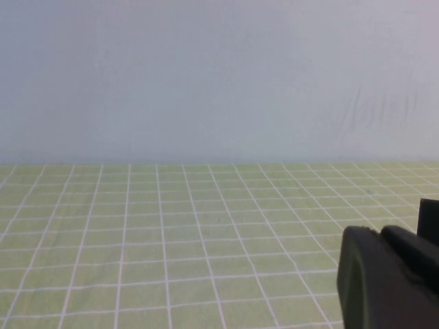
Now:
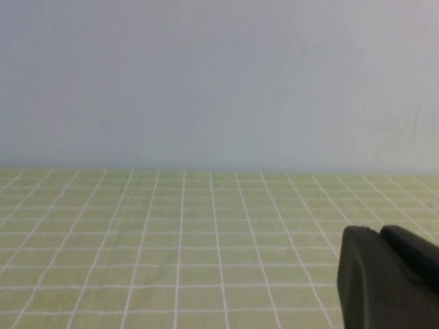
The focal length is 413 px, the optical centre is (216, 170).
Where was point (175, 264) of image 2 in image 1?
[117, 262]
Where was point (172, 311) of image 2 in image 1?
[113, 311]
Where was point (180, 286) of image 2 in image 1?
[122, 285]
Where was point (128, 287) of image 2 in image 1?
[66, 288]
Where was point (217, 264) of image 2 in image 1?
[162, 260]
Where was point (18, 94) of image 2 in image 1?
out of view
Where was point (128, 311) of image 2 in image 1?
[66, 313]
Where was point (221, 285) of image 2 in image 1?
[165, 281]
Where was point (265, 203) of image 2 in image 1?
[211, 195]
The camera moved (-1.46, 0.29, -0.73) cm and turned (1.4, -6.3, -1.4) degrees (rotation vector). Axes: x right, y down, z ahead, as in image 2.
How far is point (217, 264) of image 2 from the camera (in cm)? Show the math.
In image 1: (162, 260)
Lens distortion: small
Corrected for the turn = (162, 260) rotated by (-1.4, 6.3, 1.4) degrees = (205, 269)
Disparity in x = 205 - 217 = -12 px
Pixels from centre = 205 - 216 = -11 px
Depth = (focal length * move right - pixels from centre * move ahead) / disparity = (413 * (-1.46) - (-11) * (-0.73)) / (-12) = (-602.98 - 8.03) / (-12) = -611.01 / (-12) = 50.9 cm
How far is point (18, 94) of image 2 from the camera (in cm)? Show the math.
In image 1: out of view, so can't triangulate
Depth: about 74.8 cm
